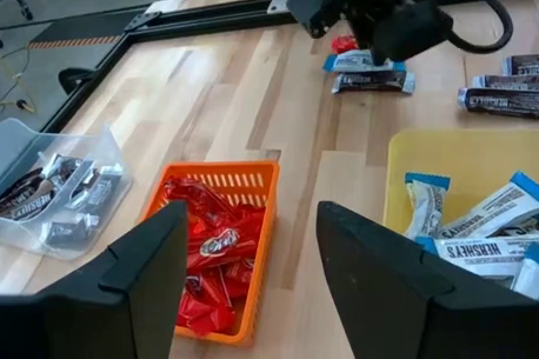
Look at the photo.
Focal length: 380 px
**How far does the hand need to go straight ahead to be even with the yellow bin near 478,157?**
178mm

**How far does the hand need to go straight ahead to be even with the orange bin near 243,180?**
222mm

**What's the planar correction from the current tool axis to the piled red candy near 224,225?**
6mm left, 118mm down

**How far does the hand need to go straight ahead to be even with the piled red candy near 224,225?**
191mm

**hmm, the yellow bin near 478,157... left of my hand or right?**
right

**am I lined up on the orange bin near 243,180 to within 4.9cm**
no

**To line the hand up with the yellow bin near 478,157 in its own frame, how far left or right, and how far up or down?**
191mm right, 49mm down

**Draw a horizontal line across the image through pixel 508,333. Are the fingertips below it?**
no

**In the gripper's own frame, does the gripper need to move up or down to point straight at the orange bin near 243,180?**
down

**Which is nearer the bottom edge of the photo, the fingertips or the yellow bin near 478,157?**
the fingertips

